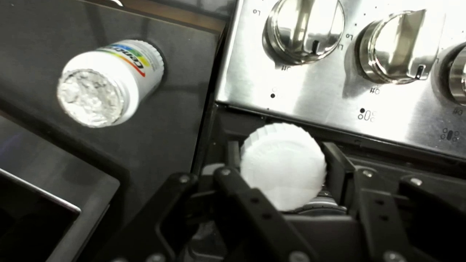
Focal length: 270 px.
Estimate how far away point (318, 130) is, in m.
0.210
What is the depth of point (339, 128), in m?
0.209
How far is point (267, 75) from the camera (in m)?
0.196
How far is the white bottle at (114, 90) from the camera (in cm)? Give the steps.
True size ≈ 5.4 cm
Edges: (100, 47), (124, 122)
Size in the image = √((124 - 100)² + (122 - 47)²) = 79 px
Depth = focal length · true size / size in the image = 270 · 5.4 / 79 = 18.5 cm
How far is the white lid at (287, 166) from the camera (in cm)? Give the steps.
True size ≈ 5.3 cm
Edges: (249, 135), (318, 192)
Size in the image = √((318 - 249)² + (192 - 135)²) = 89 px
Depth = focal length · true size / size in the image = 270 · 5.3 / 89 = 16.1 cm
